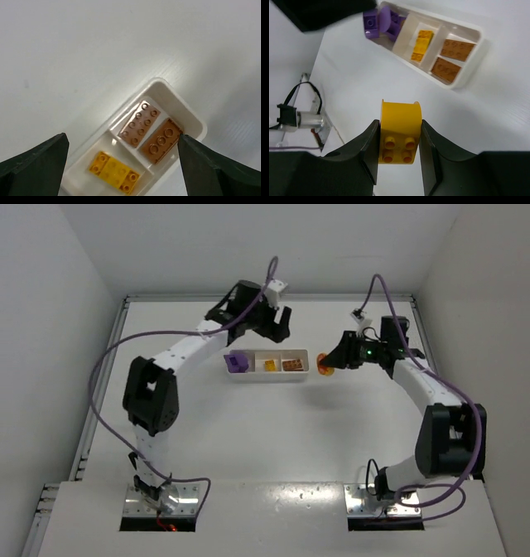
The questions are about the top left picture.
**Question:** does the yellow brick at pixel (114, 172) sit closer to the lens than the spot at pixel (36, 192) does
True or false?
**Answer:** false

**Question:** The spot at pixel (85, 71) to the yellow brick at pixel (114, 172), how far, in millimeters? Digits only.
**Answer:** 148

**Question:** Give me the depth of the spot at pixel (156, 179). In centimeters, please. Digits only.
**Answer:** 25.6

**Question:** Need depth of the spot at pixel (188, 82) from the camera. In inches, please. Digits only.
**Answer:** 13.5

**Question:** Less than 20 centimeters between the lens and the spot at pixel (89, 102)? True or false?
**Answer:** false

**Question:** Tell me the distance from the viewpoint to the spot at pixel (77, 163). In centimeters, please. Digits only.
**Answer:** 29.7

